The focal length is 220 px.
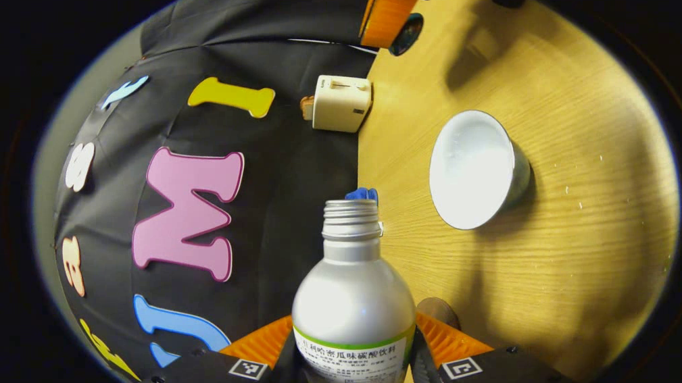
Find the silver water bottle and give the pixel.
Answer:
[353,306]

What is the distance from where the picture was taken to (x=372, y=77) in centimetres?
61.1

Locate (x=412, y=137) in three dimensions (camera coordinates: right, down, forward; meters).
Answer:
(0.110, -0.099, 0.317)

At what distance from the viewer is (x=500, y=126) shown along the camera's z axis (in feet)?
0.279

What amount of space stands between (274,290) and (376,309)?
48.2cm

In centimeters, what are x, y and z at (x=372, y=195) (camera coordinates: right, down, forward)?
(7.0, 1.0, 47.1)

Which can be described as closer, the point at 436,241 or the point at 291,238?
the point at 436,241

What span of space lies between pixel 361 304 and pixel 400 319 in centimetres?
2.1

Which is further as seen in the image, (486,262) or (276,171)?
(276,171)

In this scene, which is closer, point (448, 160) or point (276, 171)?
point (448, 160)

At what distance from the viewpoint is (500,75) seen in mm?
121

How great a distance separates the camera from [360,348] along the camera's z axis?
6.6 centimetres

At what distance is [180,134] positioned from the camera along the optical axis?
0.522m

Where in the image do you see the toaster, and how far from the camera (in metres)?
(341, 104), 0.560 metres

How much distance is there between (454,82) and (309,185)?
47.4 centimetres

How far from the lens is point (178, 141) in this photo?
51.7 cm

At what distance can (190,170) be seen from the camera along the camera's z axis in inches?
19.63

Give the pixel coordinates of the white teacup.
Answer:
(474, 169)

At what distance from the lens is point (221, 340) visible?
0.356 meters

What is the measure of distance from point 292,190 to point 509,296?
54.7 cm
